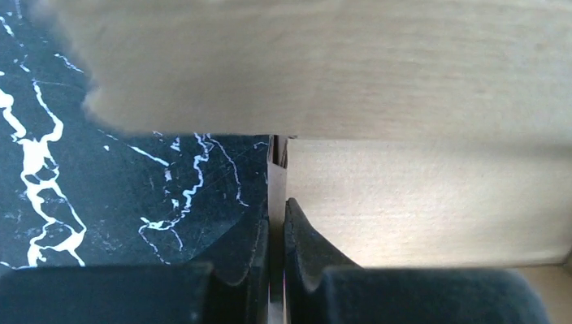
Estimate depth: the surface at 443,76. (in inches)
The depth is 5.9in.
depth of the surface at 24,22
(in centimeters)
12.7cm.
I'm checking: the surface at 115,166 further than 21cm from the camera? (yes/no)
no
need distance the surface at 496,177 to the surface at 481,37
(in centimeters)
Roughly 6.9cm in a straight line.
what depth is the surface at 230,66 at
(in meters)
Depth: 0.139m.
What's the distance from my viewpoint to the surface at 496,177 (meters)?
Somewhere near 0.173m.
